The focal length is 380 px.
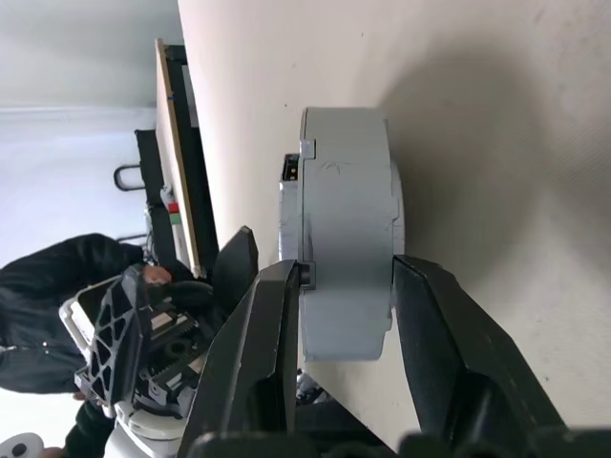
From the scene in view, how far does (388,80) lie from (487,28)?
5.4cm

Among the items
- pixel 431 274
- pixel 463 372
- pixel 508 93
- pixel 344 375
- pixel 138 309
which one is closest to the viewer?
pixel 463 372

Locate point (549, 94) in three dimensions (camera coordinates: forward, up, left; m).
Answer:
(0.103, 0.037, -0.069)

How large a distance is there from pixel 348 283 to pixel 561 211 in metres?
0.07

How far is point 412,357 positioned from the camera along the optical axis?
83 mm

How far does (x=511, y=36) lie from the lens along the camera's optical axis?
0.11 m

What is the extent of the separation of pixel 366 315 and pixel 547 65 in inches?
3.32

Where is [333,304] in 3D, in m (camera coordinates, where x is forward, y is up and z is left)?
(0.103, -0.021, -0.009)

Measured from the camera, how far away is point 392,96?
0.543ft

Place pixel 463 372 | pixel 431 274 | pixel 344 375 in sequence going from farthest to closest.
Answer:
pixel 344 375 → pixel 431 274 → pixel 463 372

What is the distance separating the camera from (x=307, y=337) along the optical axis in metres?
0.11

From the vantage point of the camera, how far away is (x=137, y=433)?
0.711 ft

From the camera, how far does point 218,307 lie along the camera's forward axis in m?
0.23

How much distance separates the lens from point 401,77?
0.16m

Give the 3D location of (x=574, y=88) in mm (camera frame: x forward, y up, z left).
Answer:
(97, 37, -71)

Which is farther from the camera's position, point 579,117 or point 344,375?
point 344,375

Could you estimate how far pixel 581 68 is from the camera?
94mm

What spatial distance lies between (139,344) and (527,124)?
0.558 feet

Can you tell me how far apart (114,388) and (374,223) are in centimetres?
15.1

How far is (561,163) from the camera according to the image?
10.4cm

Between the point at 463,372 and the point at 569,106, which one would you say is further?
the point at 569,106

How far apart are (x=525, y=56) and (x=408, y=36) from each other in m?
0.06
